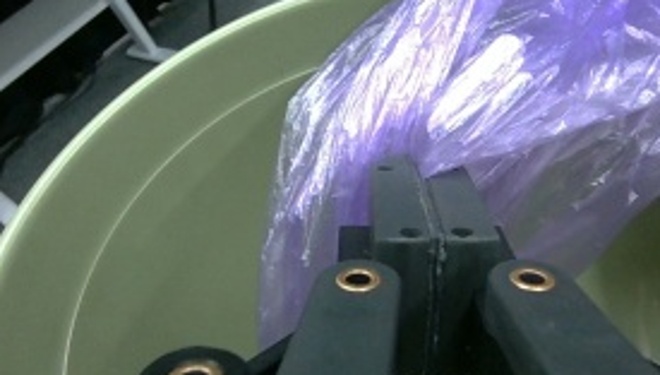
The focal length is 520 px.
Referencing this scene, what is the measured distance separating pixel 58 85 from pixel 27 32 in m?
0.289

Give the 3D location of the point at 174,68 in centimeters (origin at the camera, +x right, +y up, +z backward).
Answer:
(-6.1, 4.7, -21.3)

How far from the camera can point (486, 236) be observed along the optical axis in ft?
0.264

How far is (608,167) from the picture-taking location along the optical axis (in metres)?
0.106

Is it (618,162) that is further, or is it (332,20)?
(332,20)

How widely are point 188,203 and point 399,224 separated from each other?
0.527ft

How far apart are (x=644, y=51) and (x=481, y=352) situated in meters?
0.089

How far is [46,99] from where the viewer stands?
6.527 feet

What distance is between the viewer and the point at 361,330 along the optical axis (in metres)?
0.064

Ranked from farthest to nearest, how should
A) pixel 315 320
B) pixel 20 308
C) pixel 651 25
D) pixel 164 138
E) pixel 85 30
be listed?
1. pixel 85 30
2. pixel 164 138
3. pixel 20 308
4. pixel 651 25
5. pixel 315 320

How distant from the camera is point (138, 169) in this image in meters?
0.212

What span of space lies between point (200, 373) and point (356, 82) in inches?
3.33

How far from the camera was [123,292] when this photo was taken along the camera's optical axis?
0.201m

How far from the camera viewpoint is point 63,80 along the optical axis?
201.7cm

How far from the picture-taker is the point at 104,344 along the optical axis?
0.186 metres

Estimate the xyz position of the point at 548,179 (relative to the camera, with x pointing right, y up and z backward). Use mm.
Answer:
(47, 2, -109)

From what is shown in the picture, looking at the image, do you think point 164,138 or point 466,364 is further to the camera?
point 164,138

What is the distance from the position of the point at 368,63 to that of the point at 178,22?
2.197m

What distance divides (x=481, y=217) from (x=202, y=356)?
1.95 inches

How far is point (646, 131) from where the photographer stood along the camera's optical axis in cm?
10.7

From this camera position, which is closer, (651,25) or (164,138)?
(651,25)

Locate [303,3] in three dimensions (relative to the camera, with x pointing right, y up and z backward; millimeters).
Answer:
(-10, 75, -214)

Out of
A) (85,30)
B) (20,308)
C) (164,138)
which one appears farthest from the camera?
(85,30)
